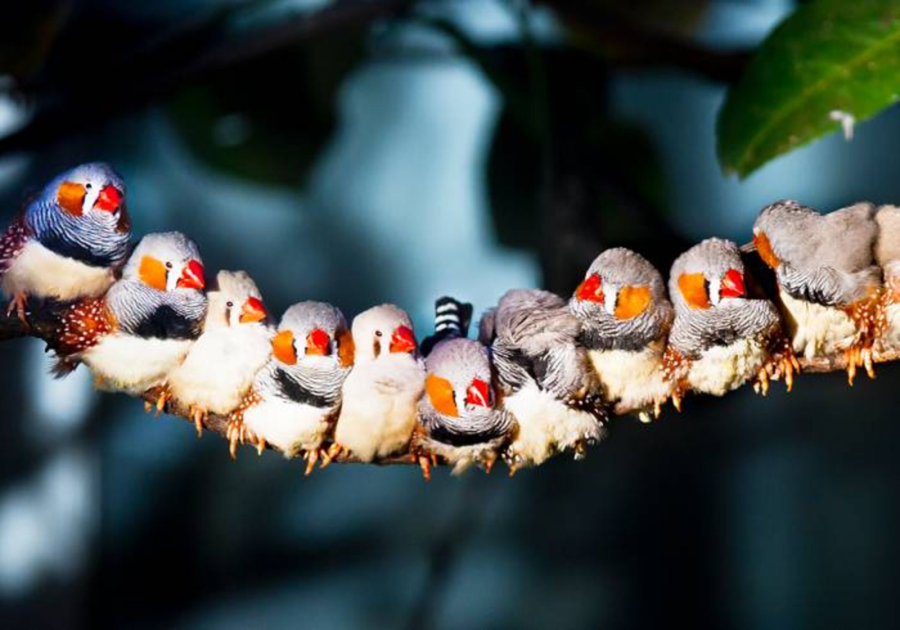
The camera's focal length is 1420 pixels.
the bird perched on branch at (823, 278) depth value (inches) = 25
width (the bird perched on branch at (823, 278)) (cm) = 5
